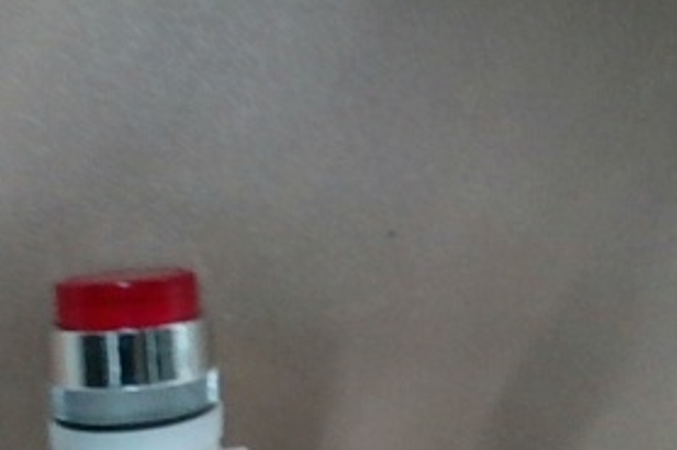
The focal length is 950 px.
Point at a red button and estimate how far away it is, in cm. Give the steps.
Pixel: (105, 302)
Edges: (58, 304), (199, 294)
Span in pixels = sqrt((199 - 58)^2 + (304 - 294)^2) = 141 px
Physical span: about 2.2 cm
Depth = focal length * physical span / span in pixels = 950 * 2.2 / 141 = 14.8 cm
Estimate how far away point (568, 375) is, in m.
0.17
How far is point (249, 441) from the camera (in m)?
0.17
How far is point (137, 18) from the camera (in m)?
0.16
